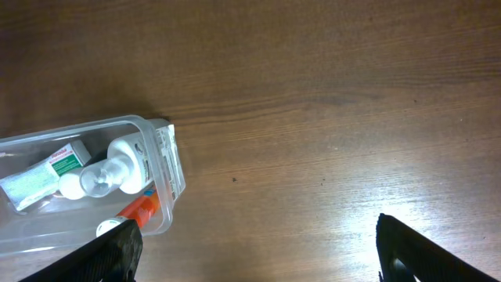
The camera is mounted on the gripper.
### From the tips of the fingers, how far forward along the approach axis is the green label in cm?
21.7

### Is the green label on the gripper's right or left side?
left

